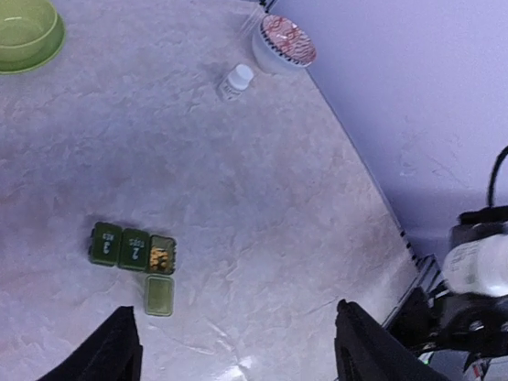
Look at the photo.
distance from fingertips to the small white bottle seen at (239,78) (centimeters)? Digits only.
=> 40.1
